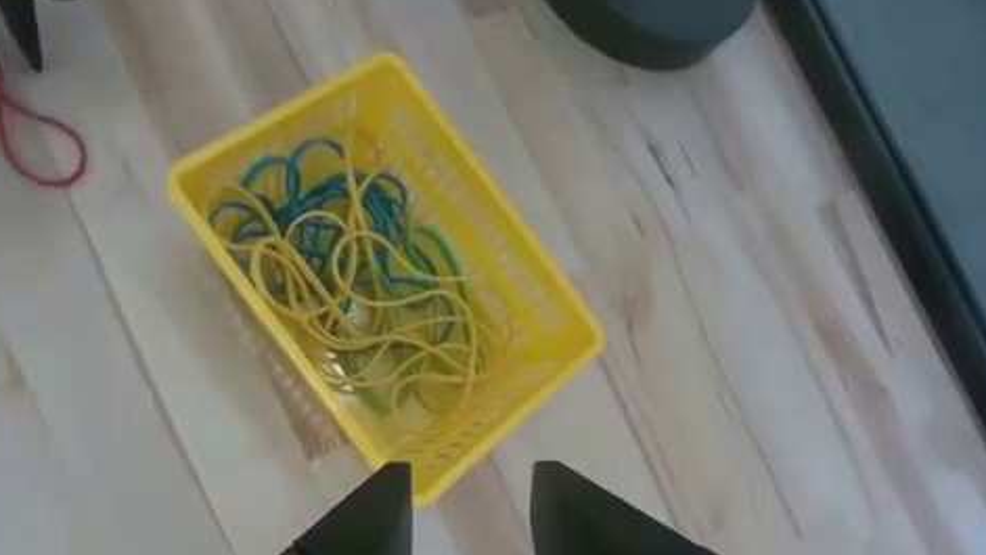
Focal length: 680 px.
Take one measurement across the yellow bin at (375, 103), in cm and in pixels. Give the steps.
Real size ≈ 15.3 cm
Edges: (272, 111), (511, 430)
Size in pixels = √((511 − 272)² + (430 − 111)²) = 399 px
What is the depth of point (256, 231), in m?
0.288
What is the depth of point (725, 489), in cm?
36.2
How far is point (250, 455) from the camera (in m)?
0.288
